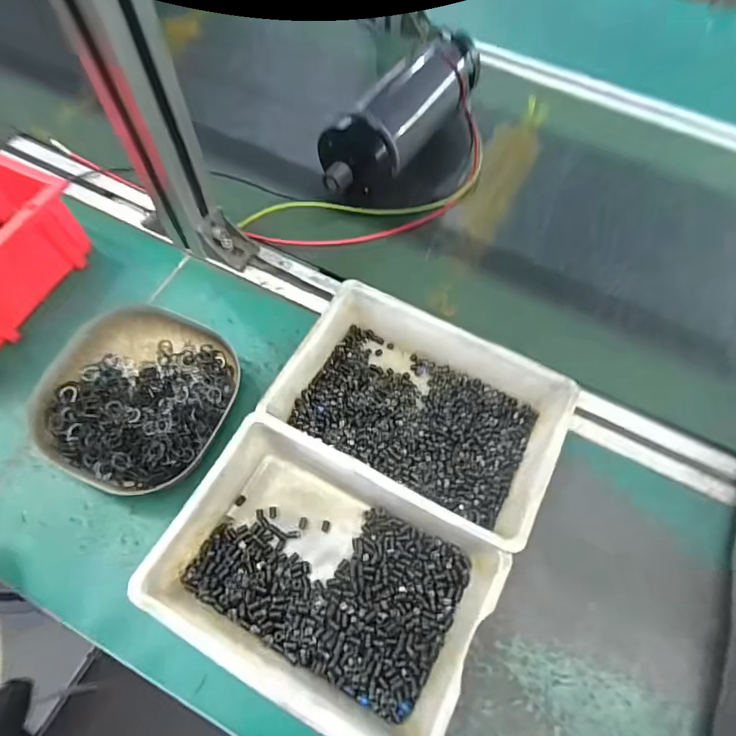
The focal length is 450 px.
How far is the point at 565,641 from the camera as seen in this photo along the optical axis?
0.32m

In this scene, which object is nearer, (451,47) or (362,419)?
(362,419)

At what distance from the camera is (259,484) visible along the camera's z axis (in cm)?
35.7

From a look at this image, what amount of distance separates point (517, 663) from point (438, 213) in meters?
0.41

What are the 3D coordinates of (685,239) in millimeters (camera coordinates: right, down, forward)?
(345, -140, 495)

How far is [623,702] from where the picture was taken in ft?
1.01

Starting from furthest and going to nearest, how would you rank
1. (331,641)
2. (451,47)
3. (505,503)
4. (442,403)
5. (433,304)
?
(451,47), (433,304), (442,403), (505,503), (331,641)

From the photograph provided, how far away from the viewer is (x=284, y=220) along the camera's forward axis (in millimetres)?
492

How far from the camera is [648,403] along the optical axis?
1.349 ft

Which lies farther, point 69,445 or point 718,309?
point 718,309

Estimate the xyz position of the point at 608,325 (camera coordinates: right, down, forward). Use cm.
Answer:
(22.7, -4.0, 43.0)

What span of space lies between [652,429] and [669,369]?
0.219 feet

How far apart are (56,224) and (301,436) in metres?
0.29

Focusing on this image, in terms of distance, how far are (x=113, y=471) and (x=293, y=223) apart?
0.30 metres

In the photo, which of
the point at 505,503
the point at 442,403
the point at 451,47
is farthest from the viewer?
the point at 451,47

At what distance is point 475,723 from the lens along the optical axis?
299mm

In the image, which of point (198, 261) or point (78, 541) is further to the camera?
point (198, 261)

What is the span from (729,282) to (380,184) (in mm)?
371

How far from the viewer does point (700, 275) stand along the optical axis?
46.8cm

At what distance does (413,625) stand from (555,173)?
0.50 meters

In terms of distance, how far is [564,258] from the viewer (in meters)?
0.47

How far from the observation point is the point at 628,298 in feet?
1.49

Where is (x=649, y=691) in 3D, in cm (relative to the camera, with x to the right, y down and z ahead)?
(19.1, 22.0, 30.9)
